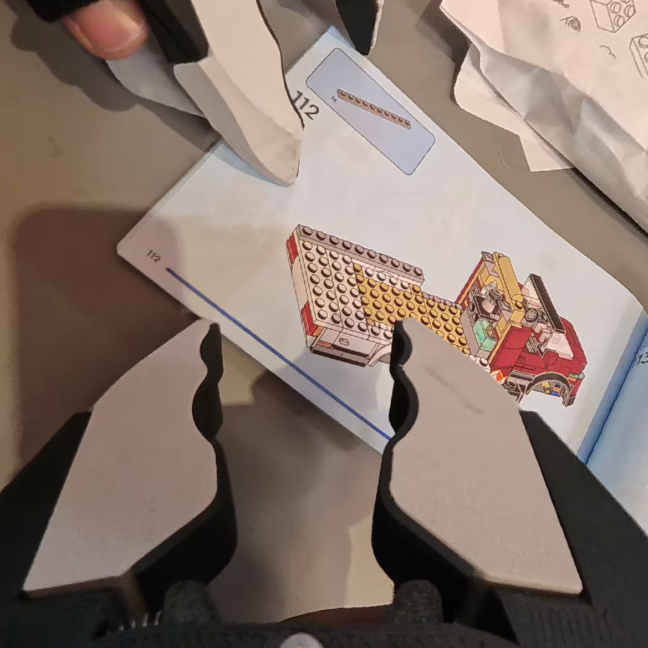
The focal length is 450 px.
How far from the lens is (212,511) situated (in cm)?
6.9

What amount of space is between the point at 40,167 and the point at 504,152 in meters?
0.185

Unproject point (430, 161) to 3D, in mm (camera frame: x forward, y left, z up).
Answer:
(191, -43, 66)

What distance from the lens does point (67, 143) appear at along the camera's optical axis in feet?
0.484

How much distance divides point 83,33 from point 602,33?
0.187 meters

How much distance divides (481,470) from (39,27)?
18.9 centimetres

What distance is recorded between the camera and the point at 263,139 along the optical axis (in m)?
0.141

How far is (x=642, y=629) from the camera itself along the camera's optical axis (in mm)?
55

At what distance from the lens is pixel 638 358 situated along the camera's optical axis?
19.1 centimetres

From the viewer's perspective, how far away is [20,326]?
0.432 ft

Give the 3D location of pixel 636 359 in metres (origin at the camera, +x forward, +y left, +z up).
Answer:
(0.193, -0.132, -0.016)

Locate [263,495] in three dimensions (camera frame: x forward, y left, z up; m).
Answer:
(0.145, 0.021, -0.058)

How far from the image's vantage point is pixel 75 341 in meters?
0.136

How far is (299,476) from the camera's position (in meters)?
0.150

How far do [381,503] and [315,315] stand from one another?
3.74 inches

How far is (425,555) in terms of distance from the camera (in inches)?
2.58
